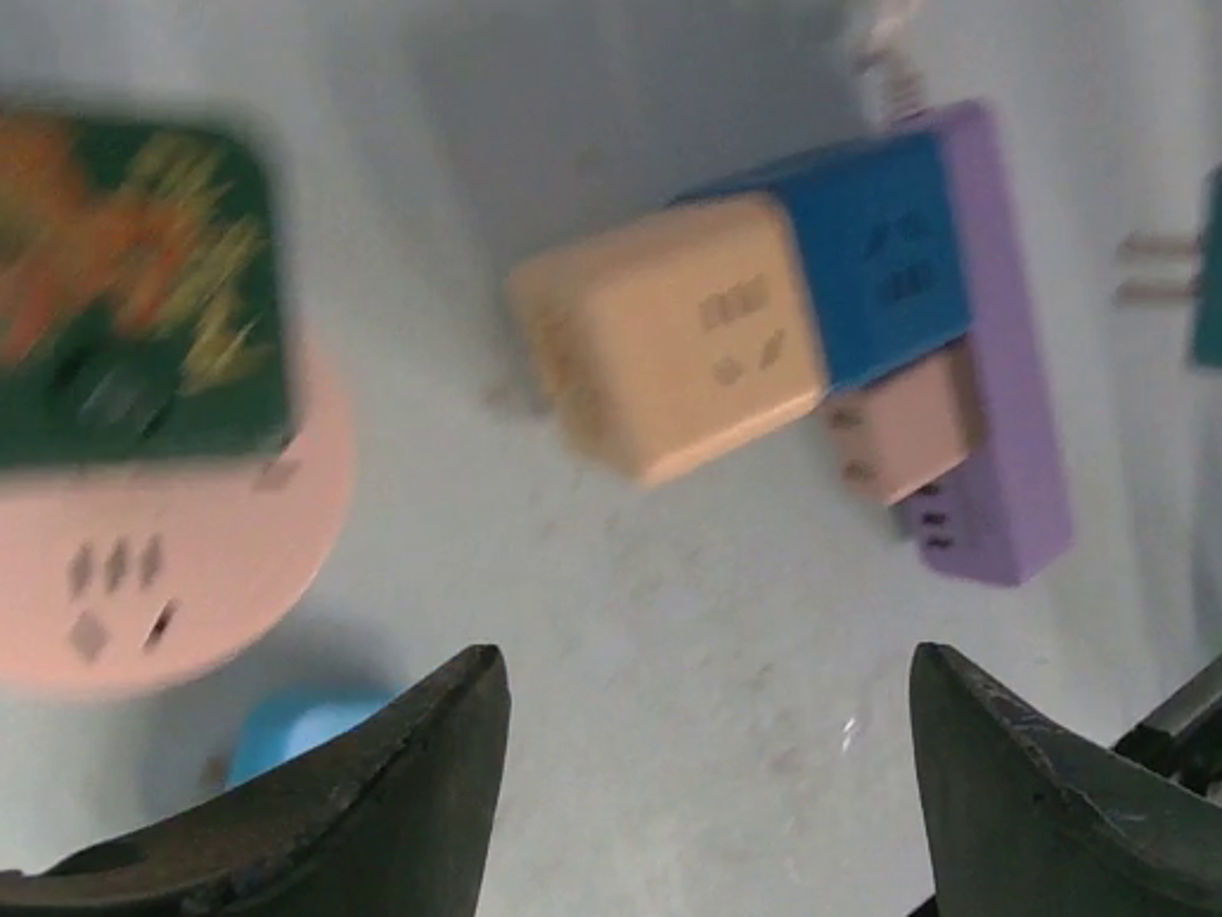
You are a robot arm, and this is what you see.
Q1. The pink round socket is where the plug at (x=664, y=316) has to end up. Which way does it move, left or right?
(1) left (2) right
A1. 1

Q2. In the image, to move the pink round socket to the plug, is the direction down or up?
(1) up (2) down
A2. 1

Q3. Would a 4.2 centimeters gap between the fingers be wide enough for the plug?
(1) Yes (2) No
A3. 2

